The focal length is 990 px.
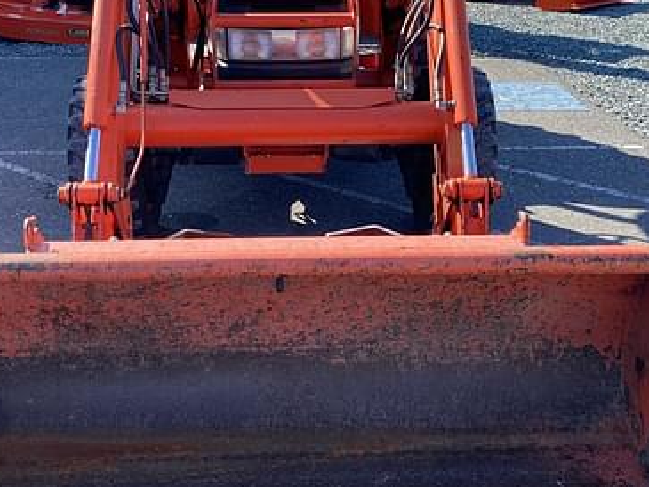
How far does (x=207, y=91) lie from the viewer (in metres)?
4.62

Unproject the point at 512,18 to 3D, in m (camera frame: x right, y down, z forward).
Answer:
(2.47, -2.94, 12.80)

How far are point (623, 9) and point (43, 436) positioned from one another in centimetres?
1222

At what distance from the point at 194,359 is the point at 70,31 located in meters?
7.83

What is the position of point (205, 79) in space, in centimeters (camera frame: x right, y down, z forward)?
(-62, -85, 511)

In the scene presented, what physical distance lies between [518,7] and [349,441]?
37.8 ft

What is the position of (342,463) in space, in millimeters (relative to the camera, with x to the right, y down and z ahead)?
(55, 675, 3165)

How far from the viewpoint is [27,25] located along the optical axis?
34.3 feet

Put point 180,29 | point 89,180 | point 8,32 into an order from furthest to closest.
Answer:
point 8,32
point 180,29
point 89,180

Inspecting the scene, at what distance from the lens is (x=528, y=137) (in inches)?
298

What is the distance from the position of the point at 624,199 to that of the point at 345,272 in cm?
375

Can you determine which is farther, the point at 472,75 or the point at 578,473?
the point at 472,75

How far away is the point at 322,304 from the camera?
3238mm

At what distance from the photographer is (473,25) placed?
12387 mm

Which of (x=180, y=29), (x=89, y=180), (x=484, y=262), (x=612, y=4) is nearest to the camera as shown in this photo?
(x=484, y=262)

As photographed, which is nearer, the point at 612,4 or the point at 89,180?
the point at 89,180

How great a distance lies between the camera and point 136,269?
2.88m

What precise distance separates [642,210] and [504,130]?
1.93 meters

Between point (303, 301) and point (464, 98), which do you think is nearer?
point (303, 301)

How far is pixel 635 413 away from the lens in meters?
3.20

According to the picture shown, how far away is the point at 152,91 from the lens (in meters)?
4.68

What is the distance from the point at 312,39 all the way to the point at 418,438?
223 cm

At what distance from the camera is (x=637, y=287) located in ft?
10.4
